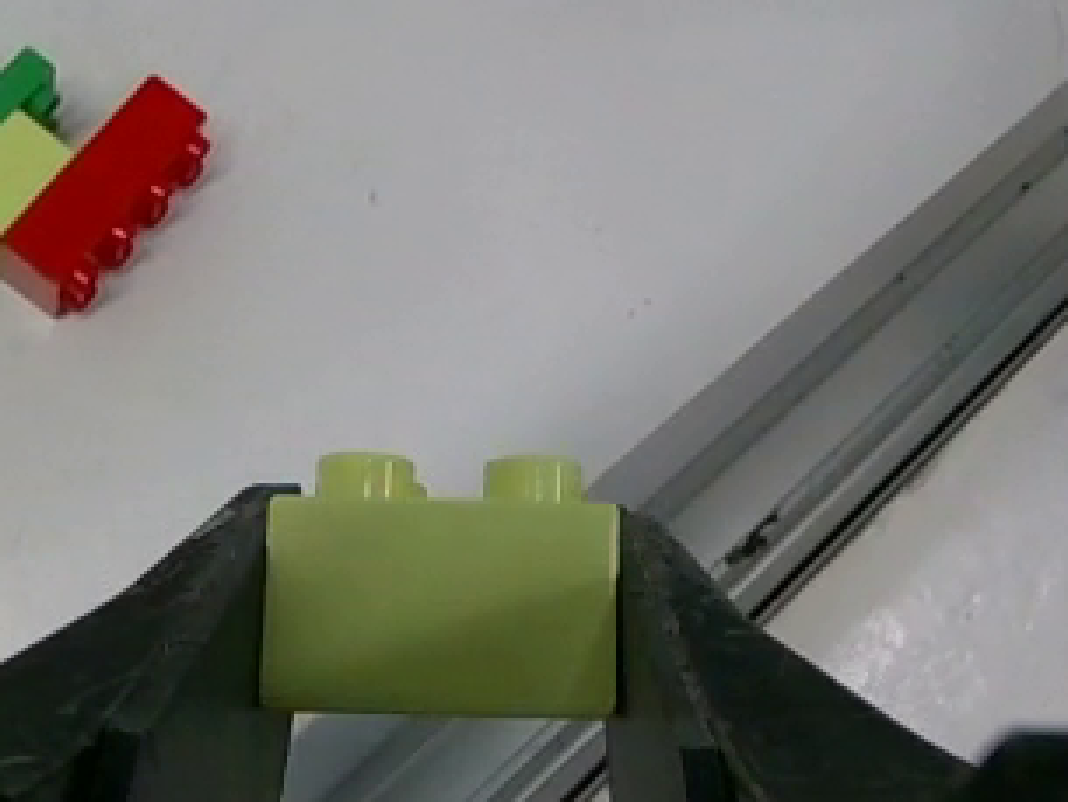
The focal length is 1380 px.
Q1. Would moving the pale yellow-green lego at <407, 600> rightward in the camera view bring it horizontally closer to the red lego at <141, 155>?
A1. No.

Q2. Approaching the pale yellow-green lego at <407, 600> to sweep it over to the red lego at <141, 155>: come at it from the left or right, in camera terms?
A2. Right.

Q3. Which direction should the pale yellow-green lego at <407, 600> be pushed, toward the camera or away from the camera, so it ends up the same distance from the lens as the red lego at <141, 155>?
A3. Away from the camera.

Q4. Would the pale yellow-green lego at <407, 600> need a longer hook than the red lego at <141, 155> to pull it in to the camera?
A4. No.

